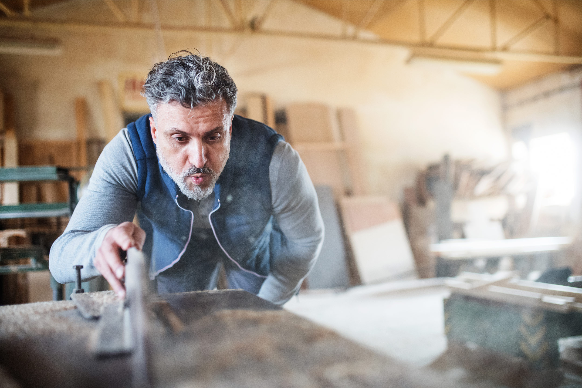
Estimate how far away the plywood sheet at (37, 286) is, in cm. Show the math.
Opposite edges: (39, 271), (39, 301)
Actual span ≈ 17.9 cm
Apparent span = 301 − 271 = 30 px
Focal length ≈ 360 px
Distance from the camera = focal length × actual span ÷ apparent span = 360 × 17.9 ÷ 30 = 214.8 cm
